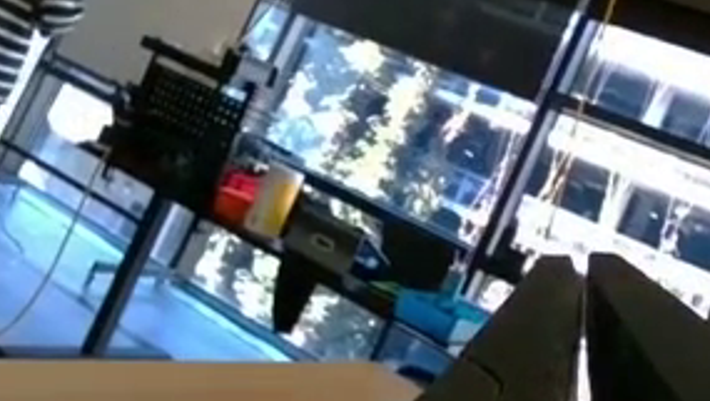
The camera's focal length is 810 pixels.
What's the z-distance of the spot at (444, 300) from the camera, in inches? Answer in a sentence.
The distance between the lens and the spot at (444, 300) is 90.0 inches.
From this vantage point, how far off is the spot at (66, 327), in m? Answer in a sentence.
The spot at (66, 327) sits 3.046 meters from the camera.
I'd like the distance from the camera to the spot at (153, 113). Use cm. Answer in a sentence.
The spot at (153, 113) has a depth from the camera of 260.0 centimeters.
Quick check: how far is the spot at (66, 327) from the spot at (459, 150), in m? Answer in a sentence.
Taking depth into account, the spot at (66, 327) and the spot at (459, 150) are 1.594 meters apart.
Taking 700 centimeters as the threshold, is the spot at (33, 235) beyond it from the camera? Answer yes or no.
no
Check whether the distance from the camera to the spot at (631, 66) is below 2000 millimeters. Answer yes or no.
no
